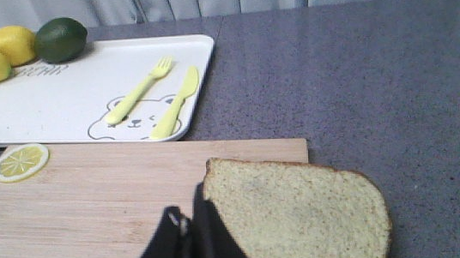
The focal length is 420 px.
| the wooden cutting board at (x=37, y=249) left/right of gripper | left |
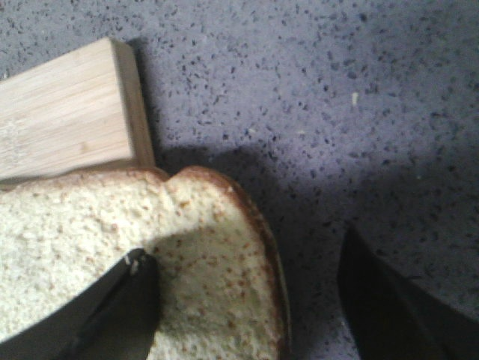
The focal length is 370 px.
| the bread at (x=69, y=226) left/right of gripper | left |
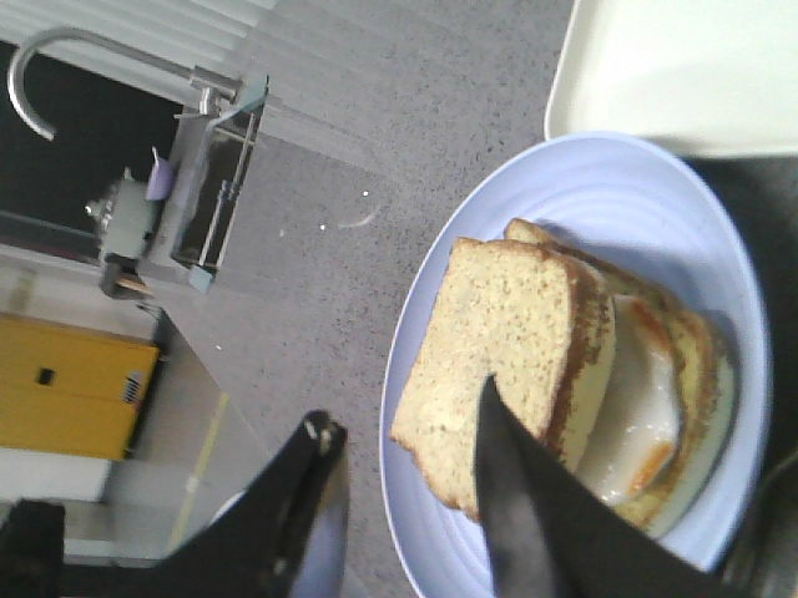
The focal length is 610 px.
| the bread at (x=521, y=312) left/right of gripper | right |
